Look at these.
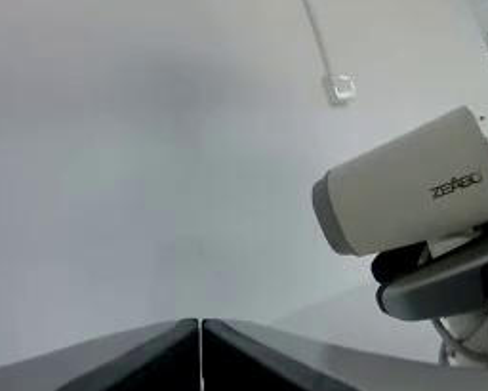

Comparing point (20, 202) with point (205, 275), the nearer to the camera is point (20, 202).
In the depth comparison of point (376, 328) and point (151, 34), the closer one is point (151, 34).
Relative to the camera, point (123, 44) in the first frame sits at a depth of 516 mm.
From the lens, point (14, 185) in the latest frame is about 414 mm away.
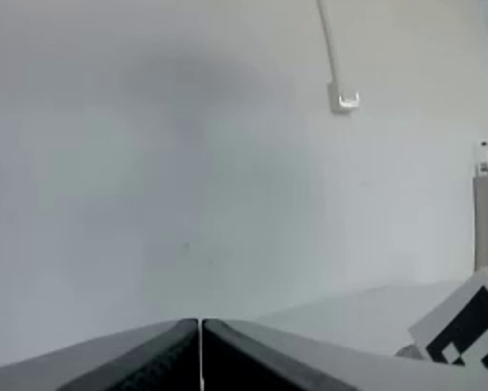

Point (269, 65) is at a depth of 663 mm.
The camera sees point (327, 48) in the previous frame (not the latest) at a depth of 773 mm.
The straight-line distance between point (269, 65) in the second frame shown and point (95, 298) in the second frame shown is 639 mm.
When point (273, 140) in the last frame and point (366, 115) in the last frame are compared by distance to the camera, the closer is point (273, 140) in the last frame.
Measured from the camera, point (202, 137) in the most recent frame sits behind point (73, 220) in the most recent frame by 118 mm.
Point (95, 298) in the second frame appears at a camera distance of 478 mm.
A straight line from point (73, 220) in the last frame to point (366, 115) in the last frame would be 813 mm long.
